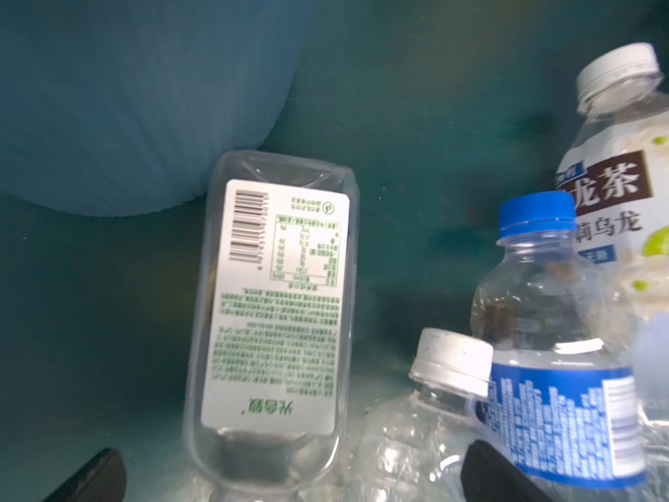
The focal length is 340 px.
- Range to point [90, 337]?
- Its depth is about 148 millimeters.
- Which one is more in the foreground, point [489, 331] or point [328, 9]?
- The closer one is point [489, 331].
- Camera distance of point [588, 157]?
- Around 192 millimeters.
